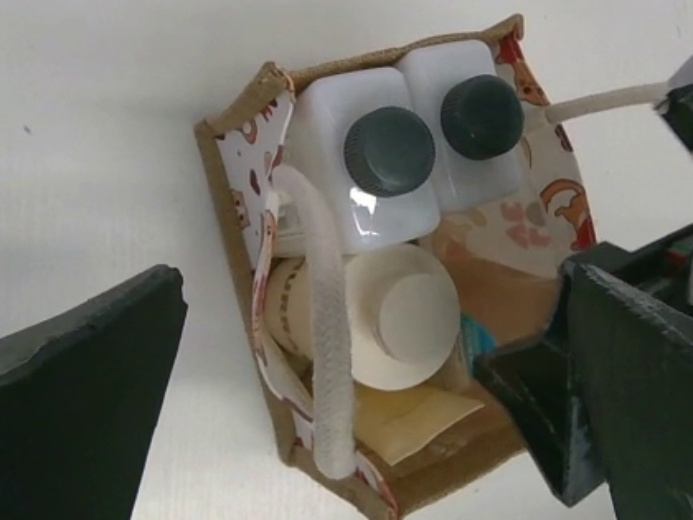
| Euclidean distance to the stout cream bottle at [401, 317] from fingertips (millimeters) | 135 |
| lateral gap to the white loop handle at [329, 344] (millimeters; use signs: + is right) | -13 |
